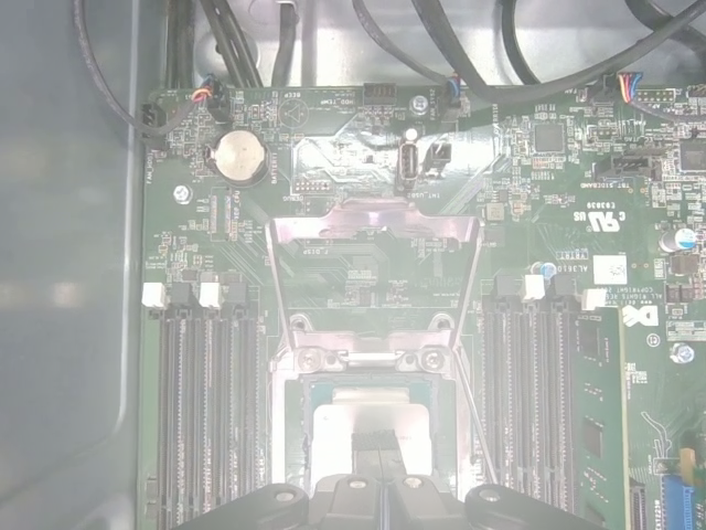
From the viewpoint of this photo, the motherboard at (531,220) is 17.3 centimetres away.
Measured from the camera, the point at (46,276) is 12.4 centimetres away.
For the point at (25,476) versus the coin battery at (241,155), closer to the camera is the point at (25,476).
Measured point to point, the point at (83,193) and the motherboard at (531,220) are 16.2 centimetres apart.
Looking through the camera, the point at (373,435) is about 15.5 centimetres away.
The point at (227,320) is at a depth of 16.7 centimetres.
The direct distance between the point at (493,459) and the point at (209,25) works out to 21.8 centimetres.
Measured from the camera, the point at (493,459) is 16.5 centimetres away.
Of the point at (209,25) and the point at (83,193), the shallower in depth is the point at (83,193).
